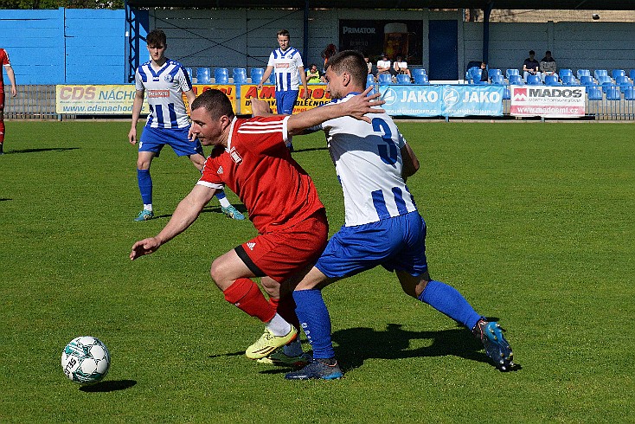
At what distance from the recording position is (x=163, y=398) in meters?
4.88

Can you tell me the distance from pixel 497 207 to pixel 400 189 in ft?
21.5

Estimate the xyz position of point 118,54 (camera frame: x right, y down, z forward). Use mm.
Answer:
(-7910, -6263, 37594)

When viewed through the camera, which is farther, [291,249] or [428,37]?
[428,37]

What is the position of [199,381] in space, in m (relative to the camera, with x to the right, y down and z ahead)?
(-0.64, 0.92, 5.16)

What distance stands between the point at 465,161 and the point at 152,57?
291 inches

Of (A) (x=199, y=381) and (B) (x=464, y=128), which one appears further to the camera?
(B) (x=464, y=128)

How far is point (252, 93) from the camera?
2717cm

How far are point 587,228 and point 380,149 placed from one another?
561 centimetres

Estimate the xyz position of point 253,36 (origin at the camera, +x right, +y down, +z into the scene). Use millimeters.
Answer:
(-2548, -6926, 37469)

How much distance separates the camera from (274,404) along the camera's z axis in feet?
15.8

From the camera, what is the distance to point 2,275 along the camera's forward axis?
25.9 ft

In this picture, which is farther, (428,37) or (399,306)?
(428,37)

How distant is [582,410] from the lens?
4.66 meters

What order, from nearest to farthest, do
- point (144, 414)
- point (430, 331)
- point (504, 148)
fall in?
point (144, 414) < point (430, 331) < point (504, 148)

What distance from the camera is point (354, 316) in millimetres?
6641

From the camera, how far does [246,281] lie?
5.25 meters

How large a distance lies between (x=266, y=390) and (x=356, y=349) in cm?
95

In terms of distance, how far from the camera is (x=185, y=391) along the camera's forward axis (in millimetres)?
4988

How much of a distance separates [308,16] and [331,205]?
2630cm

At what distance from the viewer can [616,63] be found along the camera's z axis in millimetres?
38969

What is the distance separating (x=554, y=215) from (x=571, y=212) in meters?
0.34

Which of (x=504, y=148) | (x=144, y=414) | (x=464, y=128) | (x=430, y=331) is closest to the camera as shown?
(x=144, y=414)
